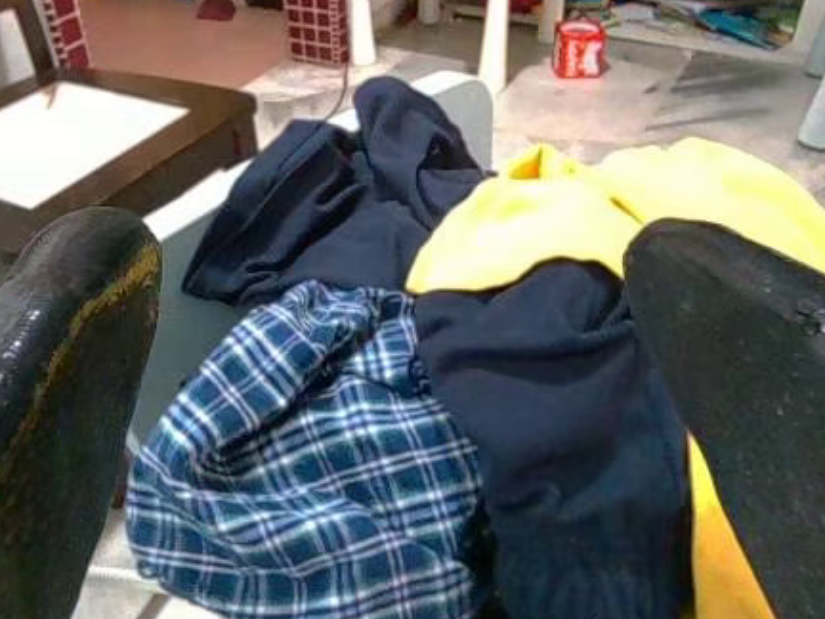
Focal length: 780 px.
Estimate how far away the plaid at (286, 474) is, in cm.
30.7
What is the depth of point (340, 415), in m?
0.307
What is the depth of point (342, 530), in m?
0.275
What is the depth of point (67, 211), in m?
0.882
